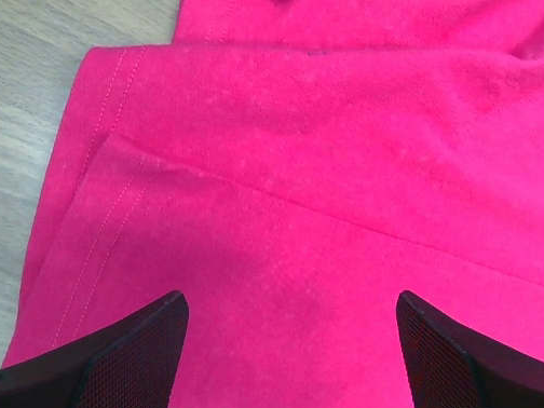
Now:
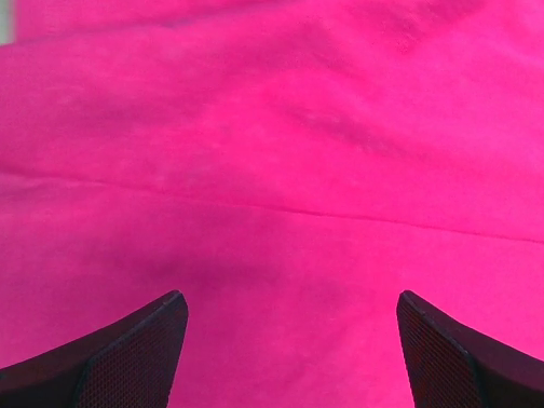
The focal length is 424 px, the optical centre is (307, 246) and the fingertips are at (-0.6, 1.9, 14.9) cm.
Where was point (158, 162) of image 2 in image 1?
[271, 167]
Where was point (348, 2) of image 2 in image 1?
[453, 61]
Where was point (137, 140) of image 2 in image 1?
[259, 145]
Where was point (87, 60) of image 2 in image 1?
[238, 70]
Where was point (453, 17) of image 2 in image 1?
[527, 89]
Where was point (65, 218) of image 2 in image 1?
[188, 203]
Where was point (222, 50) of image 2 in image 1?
[347, 81]
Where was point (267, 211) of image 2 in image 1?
[353, 226]
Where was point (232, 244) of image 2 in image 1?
[319, 251]
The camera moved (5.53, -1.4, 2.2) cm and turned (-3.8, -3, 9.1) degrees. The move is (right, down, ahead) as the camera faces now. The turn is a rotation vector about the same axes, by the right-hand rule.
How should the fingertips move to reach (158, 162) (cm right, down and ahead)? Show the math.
In image 1: (271, 167)
Lens distortion: small
Corrected for the turn = (271, 167) rotated by (3.8, 3, -9.1) degrees = (278, 143)
Shift in x = 278 − 158 = 120 px
Pixels from centre = 278 − 307 = -29 px
Depth = (focal length × move right − pixels from centre × move ahead) ÷ shift = (424 × 5.53 − (-29) × 2.2) ÷ 120 = (2344.72 − (-63.8)) ÷ 120 = 2408.52 ÷ 120 = 20.1 cm
Right of the camera = (x − centre x) × depth ÷ focal length = (158 − 307) × 20.1 ÷ 424 = -7.1 cm
Down from the camera = (y − centre y) × depth ÷ focal length = (162 − 246) × 20.1 ÷ 424 = -4.0 cm
From the fingertips = (right, down, depth) − fingertips = (-7.1, -4.0, 20.1) − (-0.6, 1.9, 14.9) = (-6.5, -5.9, 5.2) cm
Would the fingertips close on that exact spot? no
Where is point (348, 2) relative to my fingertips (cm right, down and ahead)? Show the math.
In image 1: (453, 61)
Lens distortion: small
Corrected for the turn = (453, 61) rotated by (3.8, 3, -9.1) degrees = (448, -1)
Shift in x = 448 − 348 = 100 px
Pixels from centre = 448 − 307 = 141 px
Depth = (focal length × move right − pixels from centre × move ahead) ÷ shift = (424 × 5.53 − 141 × 2.2) ÷ 100 = (2344.72 − 310.2) ÷ 100 = 2034.52 ÷ 100 = 20.3 cm
Right of the camera = (x − centre x) × depth ÷ focal length = (348 − 307) × 20.3 ÷ 424 = 2.0 cm
Down from the camera = (y − centre y) × depth ÷ focal length = (2 − 246) × 20.3 ÷ 424 = -11.7 cm
From the fingertips = (right, down, depth) − fingertips = (2.0, -11.7, 20.3) − (-0.6, 1.9, 14.9) = (2.6, -13.6, 5.4) cm
Would the fingertips close on that exact spot? no
